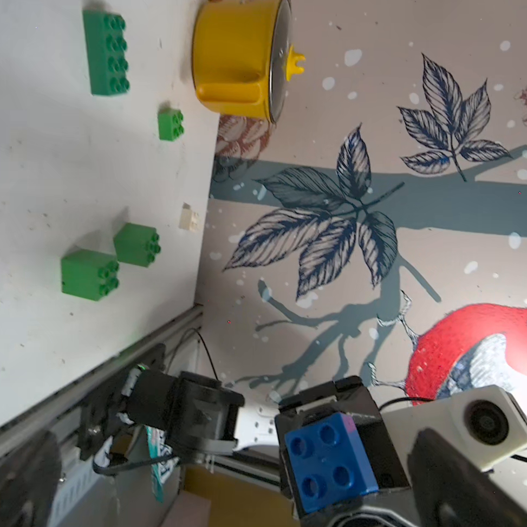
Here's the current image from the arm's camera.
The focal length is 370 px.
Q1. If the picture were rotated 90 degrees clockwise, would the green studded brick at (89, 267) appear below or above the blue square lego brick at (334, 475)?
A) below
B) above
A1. B

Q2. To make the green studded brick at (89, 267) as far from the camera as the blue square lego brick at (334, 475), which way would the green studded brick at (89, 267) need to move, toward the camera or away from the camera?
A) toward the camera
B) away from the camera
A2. A

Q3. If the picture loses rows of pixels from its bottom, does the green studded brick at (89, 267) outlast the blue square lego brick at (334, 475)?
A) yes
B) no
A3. A

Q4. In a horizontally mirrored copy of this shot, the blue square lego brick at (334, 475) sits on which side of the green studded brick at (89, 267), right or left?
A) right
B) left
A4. B

